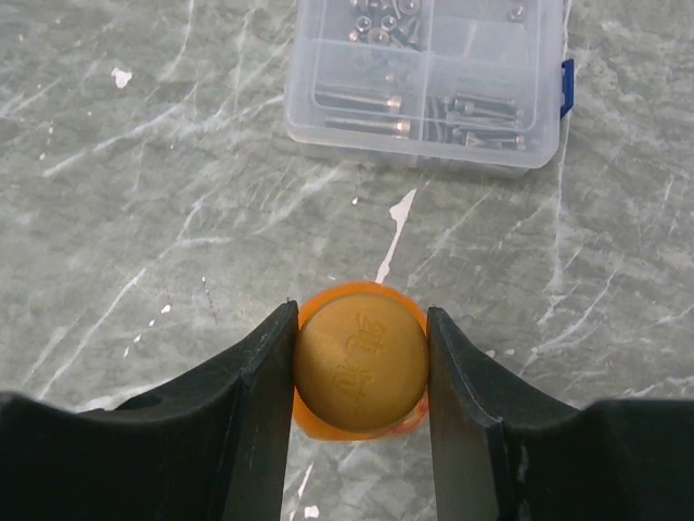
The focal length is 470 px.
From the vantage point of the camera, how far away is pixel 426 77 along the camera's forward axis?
233 mm

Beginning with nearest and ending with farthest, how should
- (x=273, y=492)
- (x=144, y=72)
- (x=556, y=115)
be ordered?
1. (x=273, y=492)
2. (x=556, y=115)
3. (x=144, y=72)

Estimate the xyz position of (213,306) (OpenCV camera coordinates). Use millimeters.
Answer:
(-70, 24, 255)

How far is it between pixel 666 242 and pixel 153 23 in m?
0.324

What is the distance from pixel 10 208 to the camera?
0.267 metres

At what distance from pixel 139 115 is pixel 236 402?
23.8 centimetres

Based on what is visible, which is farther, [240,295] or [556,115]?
[240,295]

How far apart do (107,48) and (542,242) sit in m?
0.274

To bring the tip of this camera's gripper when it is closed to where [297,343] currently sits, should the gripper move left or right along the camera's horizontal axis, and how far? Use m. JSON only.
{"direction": "left", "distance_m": 0.019}

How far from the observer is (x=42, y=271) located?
26.1cm

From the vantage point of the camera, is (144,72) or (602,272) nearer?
(602,272)

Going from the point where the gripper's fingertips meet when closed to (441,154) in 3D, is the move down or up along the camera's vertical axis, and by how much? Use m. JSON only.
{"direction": "up", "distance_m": 0.070}

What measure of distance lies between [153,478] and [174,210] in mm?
225

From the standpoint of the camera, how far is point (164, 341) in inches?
9.97

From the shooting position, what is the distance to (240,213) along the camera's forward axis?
0.864ft

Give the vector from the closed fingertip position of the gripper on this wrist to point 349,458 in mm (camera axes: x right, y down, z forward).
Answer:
(-4, 83, 92)

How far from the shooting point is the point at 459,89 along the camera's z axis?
0.232 m

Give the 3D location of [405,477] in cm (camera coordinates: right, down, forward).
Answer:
(3.0, 11.1, 23.9)

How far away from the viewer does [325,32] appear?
247 mm

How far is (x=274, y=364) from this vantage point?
4.43 inches

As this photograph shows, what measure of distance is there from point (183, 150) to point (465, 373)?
0.229 m

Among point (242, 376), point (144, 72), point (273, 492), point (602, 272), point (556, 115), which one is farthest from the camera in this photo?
point (144, 72)

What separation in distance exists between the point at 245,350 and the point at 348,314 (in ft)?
0.112

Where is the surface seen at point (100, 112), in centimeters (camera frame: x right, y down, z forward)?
(-13.9, -8.4, 27.5)

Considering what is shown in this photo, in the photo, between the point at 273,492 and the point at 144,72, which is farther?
the point at 144,72

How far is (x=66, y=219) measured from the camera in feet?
0.871

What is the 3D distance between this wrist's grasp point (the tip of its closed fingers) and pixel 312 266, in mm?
112
